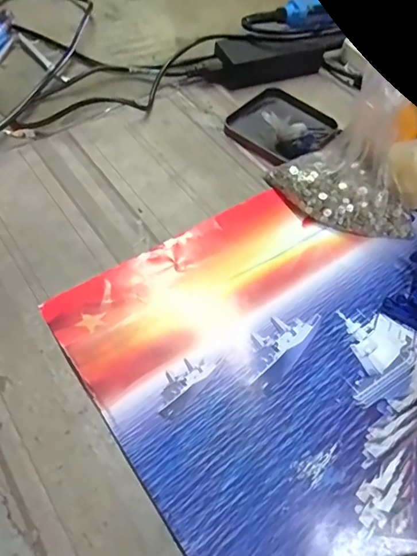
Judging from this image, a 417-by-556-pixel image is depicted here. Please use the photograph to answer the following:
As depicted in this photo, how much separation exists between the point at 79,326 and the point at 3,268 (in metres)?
0.087

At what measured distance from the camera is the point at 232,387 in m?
0.307

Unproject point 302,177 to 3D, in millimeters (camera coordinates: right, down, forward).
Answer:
(91, -98, 414)

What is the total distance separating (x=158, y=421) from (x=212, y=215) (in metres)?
0.200

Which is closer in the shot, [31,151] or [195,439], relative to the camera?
[195,439]

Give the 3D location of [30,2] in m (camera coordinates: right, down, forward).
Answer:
(-0.262, -0.406, 0.627)

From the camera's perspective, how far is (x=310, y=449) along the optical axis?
28.7cm

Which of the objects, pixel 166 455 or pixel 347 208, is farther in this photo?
pixel 347 208

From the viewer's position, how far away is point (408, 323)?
35.2 centimetres

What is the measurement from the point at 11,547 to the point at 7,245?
22.7 cm

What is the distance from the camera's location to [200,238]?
392 mm

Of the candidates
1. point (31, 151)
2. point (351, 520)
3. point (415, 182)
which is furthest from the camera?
point (31, 151)

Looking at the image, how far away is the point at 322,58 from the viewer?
0.555 m

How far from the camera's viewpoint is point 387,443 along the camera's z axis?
0.294 metres

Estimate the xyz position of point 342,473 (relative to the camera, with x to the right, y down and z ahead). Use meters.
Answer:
(0.088, 0.128, 0.280)

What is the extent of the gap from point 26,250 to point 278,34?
1.367ft

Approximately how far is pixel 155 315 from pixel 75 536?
153 mm

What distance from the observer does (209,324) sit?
13.18 inches

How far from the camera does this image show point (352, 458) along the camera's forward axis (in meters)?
0.287

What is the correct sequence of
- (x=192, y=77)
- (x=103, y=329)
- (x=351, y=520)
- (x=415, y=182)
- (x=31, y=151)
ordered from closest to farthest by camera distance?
(x=351, y=520) → (x=103, y=329) → (x=415, y=182) → (x=31, y=151) → (x=192, y=77)

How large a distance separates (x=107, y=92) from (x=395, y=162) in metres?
0.330

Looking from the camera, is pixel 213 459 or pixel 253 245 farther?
pixel 253 245

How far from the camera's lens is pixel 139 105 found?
1.633ft
